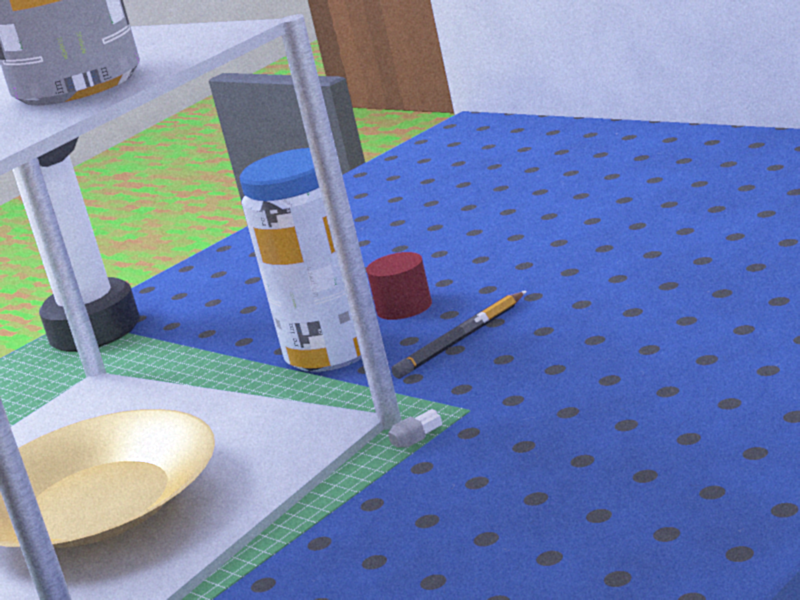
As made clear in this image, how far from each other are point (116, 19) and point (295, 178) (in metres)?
0.244

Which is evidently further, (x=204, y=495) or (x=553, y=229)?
(x=553, y=229)

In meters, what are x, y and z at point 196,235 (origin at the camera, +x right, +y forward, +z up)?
(-0.498, 3.820, 0.158)

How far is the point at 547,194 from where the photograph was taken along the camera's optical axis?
1.368 meters

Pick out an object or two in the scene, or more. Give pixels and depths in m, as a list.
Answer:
- cylinder [399, 285]: 1.175 m
- jar [299, 261]: 1.088 m

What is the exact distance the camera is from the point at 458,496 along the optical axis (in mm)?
926

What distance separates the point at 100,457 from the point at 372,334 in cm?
20.7

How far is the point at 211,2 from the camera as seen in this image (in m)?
5.070

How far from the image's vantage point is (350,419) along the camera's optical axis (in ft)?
3.385

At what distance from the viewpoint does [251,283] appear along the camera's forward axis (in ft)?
4.347

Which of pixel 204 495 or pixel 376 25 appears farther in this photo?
pixel 376 25

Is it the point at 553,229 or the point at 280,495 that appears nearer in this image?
the point at 280,495

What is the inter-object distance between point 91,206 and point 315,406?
10.776 ft

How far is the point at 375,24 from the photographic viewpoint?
14.292 ft

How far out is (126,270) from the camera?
3.695 meters

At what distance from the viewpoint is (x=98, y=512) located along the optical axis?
98.0 centimetres

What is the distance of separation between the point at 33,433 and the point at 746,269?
52.8 centimetres

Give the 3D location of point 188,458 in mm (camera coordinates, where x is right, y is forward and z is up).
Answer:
(-136, 1003, -102)
